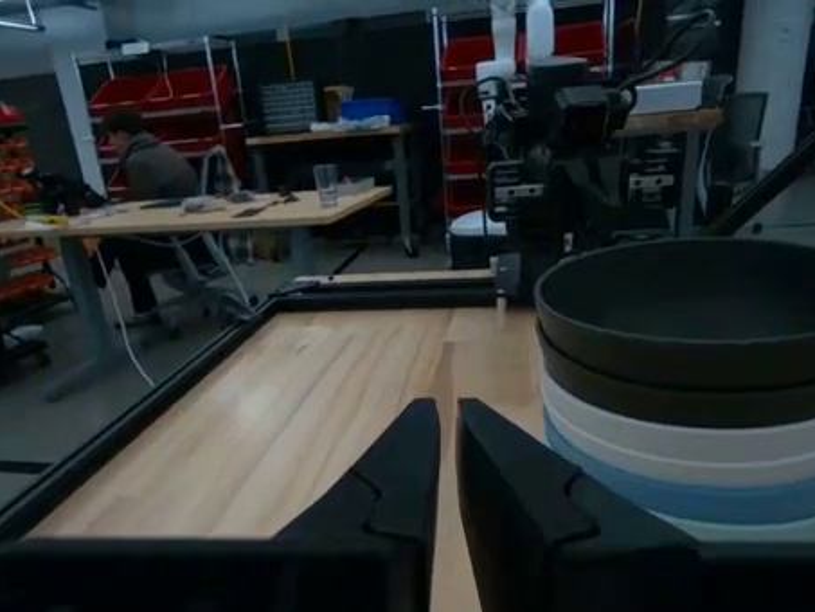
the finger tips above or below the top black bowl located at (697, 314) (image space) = Below
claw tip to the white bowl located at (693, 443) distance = 18.5cm
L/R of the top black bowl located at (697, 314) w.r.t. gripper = Right
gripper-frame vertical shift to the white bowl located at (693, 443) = 7.6cm down
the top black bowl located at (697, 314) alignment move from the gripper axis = 16.2cm to the right and 5.2cm down
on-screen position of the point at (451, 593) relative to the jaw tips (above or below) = Below
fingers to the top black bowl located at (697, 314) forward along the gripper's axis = 22.8cm
